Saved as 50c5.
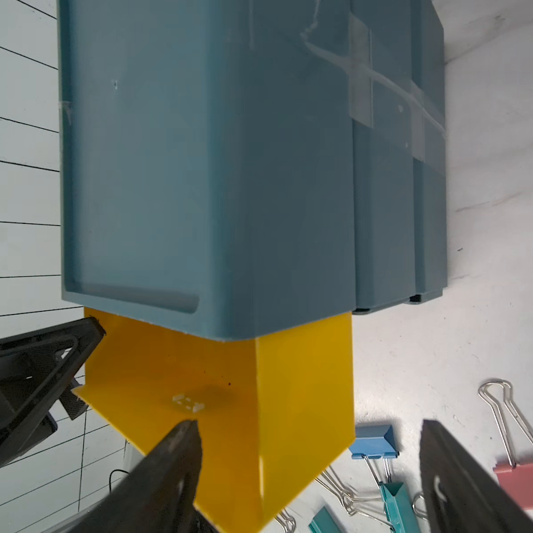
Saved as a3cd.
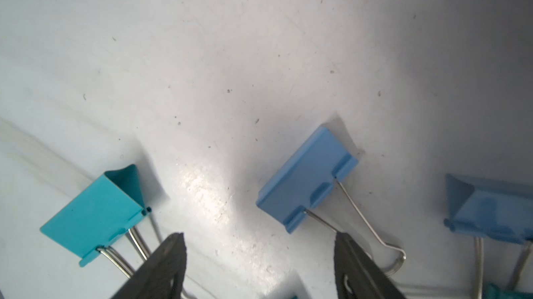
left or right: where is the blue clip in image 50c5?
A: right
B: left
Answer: A: right
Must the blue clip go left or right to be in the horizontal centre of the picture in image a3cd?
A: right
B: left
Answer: A: right
